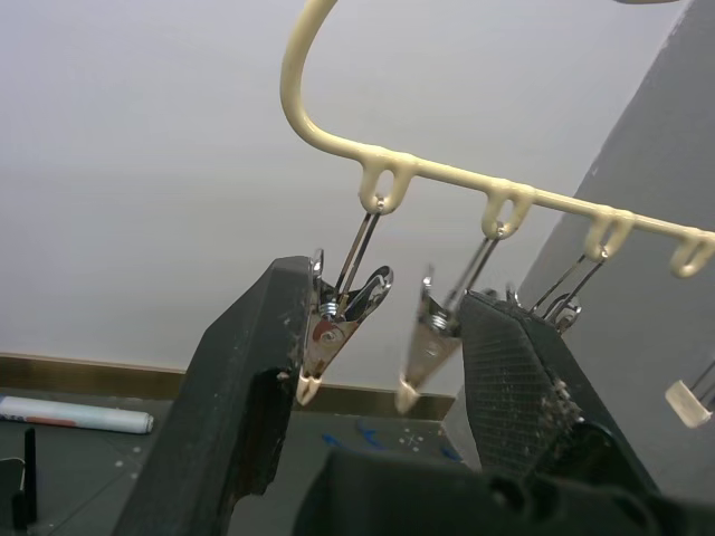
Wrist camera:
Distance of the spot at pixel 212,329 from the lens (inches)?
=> 2.7 in
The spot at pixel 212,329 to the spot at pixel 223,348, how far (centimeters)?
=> 0.6 cm
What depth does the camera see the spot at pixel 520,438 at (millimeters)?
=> 70 mm
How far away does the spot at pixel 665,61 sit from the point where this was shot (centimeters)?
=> 78.0 cm
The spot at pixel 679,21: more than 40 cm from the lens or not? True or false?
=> true
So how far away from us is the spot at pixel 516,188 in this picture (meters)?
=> 0.171 m
